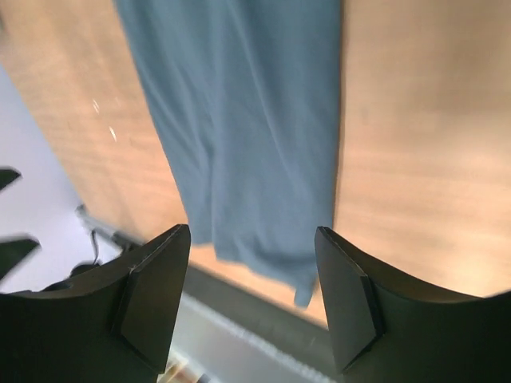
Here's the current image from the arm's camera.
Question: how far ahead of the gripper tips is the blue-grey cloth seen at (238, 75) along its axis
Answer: 14.5 cm

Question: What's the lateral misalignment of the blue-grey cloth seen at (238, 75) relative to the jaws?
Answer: Left by 1.2 cm

